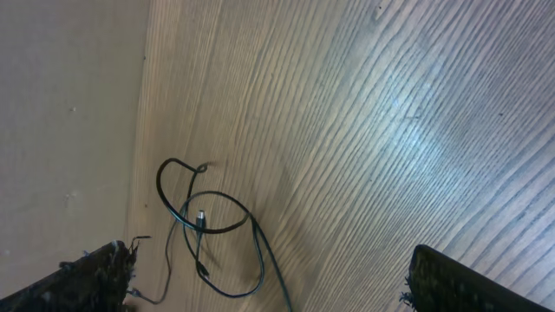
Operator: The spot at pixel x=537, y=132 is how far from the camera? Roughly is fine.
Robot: 22 centimeters
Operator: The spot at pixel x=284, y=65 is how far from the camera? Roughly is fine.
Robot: 34 centimeters
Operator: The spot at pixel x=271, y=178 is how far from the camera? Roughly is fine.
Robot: 39 centimeters
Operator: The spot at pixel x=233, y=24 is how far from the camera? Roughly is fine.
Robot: 38 centimeters
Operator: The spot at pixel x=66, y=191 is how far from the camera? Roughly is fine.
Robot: 55 centimeters
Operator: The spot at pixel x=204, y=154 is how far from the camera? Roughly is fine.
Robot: 47 centimeters
